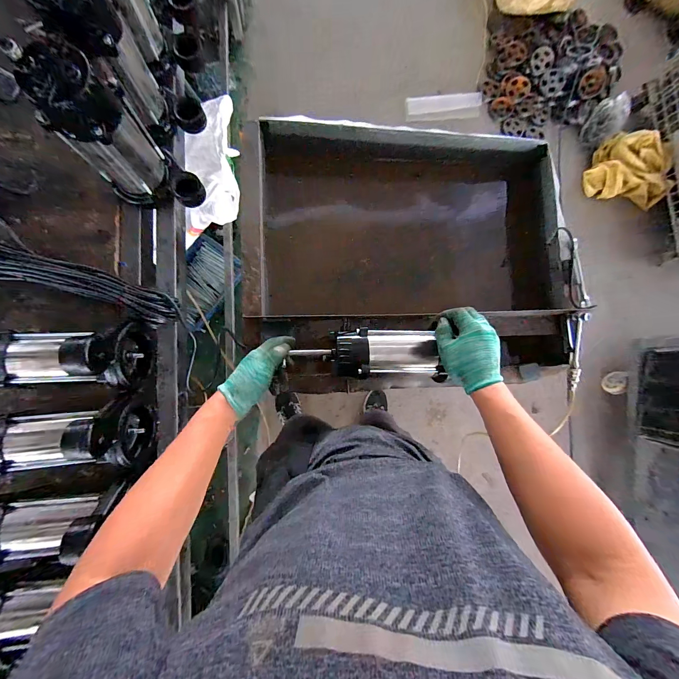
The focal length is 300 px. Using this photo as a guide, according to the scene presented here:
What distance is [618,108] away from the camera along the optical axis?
143.1cm

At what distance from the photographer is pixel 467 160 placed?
2.400ft

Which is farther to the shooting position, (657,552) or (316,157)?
(657,552)

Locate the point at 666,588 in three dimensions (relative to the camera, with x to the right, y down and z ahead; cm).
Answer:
(31.3, 23.9, 28.8)

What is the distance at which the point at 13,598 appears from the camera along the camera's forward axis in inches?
17.75

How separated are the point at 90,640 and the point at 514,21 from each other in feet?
8.163

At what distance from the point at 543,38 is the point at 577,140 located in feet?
1.683

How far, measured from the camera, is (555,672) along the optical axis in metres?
0.176

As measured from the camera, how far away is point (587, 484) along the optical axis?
1.161 feet

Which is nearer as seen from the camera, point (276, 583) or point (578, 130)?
point (276, 583)

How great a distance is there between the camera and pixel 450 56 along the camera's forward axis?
5.257 ft

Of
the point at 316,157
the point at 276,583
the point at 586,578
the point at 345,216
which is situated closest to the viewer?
the point at 276,583

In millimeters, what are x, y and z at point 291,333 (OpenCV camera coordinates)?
(-98, -13, 616)

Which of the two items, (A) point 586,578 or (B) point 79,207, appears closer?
(A) point 586,578

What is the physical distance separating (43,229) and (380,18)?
203.2 cm

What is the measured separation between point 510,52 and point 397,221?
4.942ft

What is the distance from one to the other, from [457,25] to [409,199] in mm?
1526

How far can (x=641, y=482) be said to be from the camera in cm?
141.3

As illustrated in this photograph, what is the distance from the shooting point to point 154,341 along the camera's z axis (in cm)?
56.7

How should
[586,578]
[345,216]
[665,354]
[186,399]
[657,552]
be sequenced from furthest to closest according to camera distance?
[657,552], [665,354], [345,216], [186,399], [586,578]

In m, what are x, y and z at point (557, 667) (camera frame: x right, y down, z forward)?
(0.130, 0.195, 0.179)

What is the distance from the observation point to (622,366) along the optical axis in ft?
4.793

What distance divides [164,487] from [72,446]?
0.145 meters
